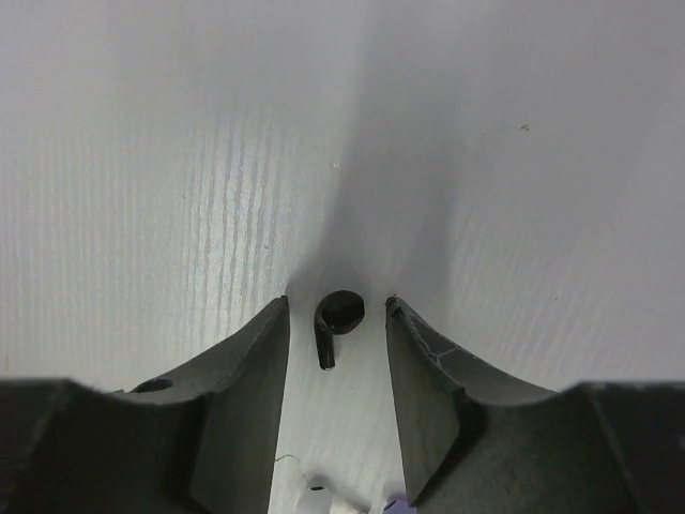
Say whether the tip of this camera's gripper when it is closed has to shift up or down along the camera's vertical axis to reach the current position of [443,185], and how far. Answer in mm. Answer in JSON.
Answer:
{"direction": "up", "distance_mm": 41}

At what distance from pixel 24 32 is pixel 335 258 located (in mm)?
124

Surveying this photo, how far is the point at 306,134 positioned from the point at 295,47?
2.6cm

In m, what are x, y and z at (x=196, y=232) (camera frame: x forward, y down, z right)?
(0.149, -0.009, -0.052)

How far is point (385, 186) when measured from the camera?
0.457 feet

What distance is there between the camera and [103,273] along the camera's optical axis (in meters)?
0.157

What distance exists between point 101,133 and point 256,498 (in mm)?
125

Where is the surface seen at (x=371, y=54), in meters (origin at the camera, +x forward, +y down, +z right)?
(0.128, -0.063, 0.009)

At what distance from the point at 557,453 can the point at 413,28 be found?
0.122 meters

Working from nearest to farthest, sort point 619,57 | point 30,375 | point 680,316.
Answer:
point 619,57 → point 680,316 → point 30,375

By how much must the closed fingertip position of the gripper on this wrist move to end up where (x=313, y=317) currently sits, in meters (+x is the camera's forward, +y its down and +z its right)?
(0.006, 0.005, -0.009)

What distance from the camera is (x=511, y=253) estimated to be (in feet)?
0.469

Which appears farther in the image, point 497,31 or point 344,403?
point 344,403

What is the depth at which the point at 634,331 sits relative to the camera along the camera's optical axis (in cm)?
14.8

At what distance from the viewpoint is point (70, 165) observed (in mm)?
145

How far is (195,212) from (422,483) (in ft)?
0.365

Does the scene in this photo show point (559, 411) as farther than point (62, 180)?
No

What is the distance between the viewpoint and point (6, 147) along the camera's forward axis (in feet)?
0.475

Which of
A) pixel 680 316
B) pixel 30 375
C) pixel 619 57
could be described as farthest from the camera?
pixel 30 375

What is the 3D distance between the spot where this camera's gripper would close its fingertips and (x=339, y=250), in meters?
0.020

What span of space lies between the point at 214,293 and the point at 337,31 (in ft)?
0.324

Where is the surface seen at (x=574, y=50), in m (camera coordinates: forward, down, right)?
(0.123, -0.062, 0.069)

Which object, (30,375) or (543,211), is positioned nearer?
(543,211)

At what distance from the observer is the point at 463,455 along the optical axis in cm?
6.0

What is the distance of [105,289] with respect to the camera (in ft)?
0.521

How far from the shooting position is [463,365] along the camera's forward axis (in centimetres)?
8.6

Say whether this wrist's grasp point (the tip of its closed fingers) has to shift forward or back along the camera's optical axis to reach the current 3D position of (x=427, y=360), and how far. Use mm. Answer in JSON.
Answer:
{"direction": "back", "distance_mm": 61}
